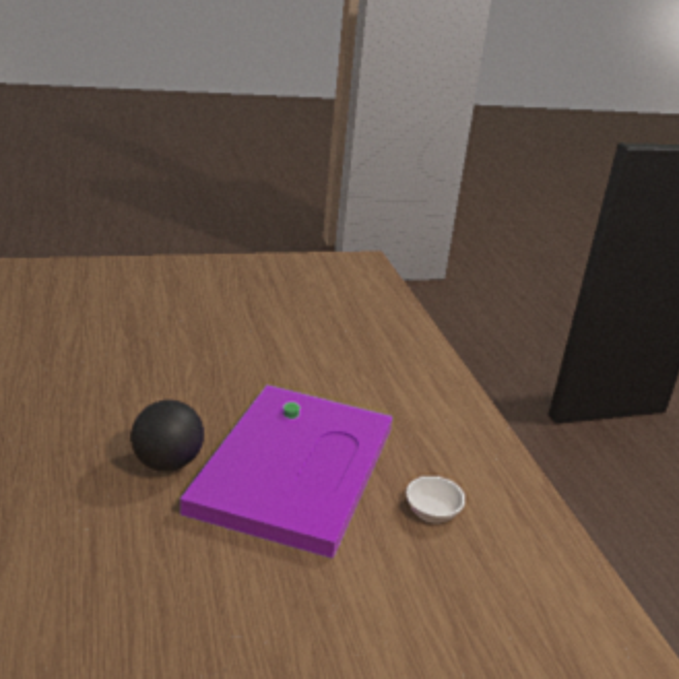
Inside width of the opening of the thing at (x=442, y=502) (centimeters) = 5.0
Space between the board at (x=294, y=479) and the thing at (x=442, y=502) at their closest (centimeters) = 4.1
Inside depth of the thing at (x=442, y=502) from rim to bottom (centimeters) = 1.4
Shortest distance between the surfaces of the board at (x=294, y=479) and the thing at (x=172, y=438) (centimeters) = 1.2
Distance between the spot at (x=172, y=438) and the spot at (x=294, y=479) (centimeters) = 11.6
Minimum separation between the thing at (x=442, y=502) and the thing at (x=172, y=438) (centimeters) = 19.6
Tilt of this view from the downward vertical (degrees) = 60
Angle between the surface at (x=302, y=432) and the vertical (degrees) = 90
